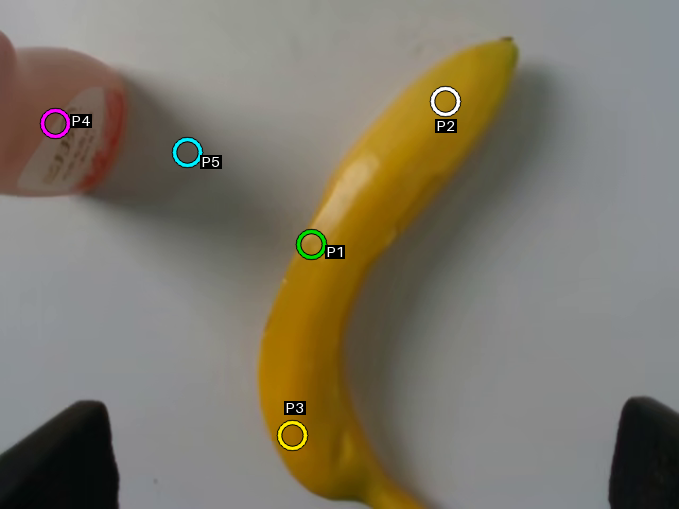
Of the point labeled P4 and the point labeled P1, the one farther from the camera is the point labeled P1.
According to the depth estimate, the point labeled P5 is 27 cm from the camera.
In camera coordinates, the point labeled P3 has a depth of 25 cm.
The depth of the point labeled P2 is 24 cm.
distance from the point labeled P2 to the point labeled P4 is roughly 14 cm
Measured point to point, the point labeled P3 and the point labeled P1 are 7 cm apart.
